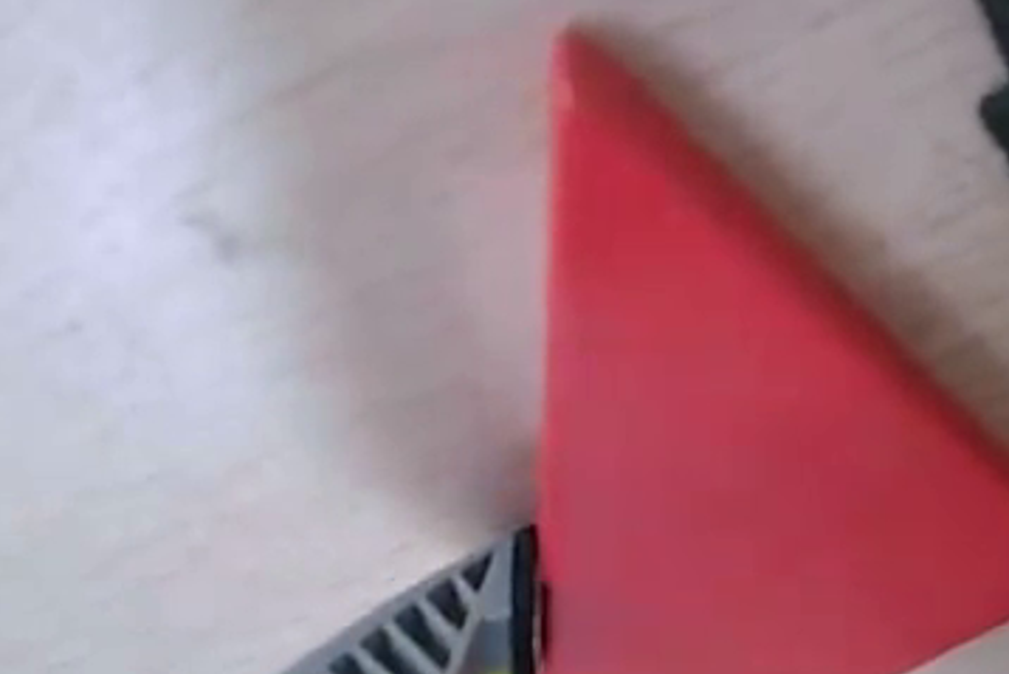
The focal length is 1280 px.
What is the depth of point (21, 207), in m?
0.084
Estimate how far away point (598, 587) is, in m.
0.114
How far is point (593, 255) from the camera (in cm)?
9.0
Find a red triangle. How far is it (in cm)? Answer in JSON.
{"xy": [779, 520], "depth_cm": 10.9}
